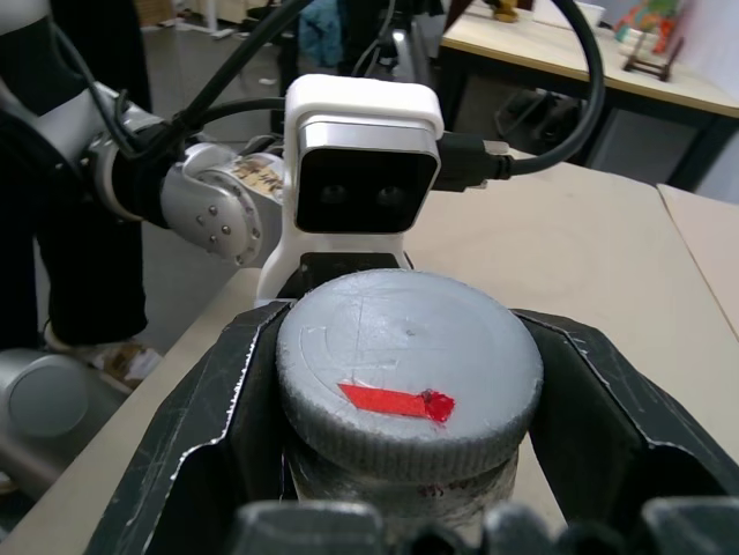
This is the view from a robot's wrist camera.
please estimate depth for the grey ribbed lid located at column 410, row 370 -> 7.5 centimeters
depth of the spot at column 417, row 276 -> 9.9 centimeters
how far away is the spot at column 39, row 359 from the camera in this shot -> 33.6 centimeters
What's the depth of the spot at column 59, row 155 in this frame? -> 25.8 centimeters
